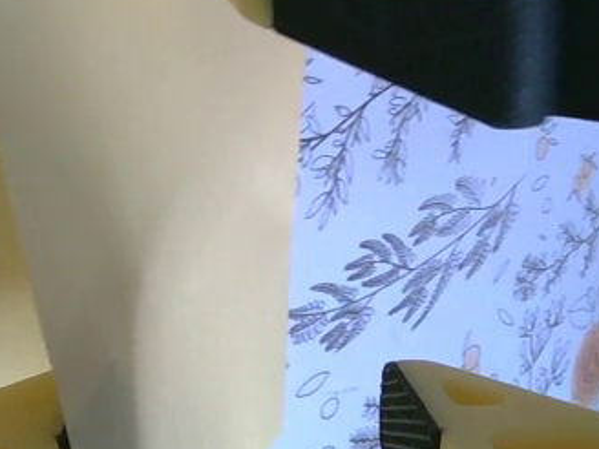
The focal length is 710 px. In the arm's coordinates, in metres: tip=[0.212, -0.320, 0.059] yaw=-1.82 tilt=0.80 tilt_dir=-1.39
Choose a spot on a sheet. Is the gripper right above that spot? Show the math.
Sheet: at (139, 243)
Going straight down, the gripper lands at: (107, 318)
Offset right in the picture: about 0.011 m
Offset up in the picture: about 0.010 m
Picture right, in the arm's axes = (cos(yaw), sin(yaw)) = (cos(-1.82), sin(-1.82)) = (-0.247, -0.969)
Picture up, in the arm's axes = (-sin(yaw), cos(yaw)) = (0.969, -0.247)
Move = offset right * picture right + offset up * picture up = 0.011 * (-0.247, -0.969) + 0.010 * (0.969, -0.247) = (0.007, -0.013) m
Target = tip + move = (0.212, -0.320) + (0.007, -0.013) = (0.219, -0.333) m
Length of the move = sqrt(0.007^2 + (-0.013)^2) = 0.015 m
Lined up (within 0.02 m)? 0.015 < 0.02, so yes
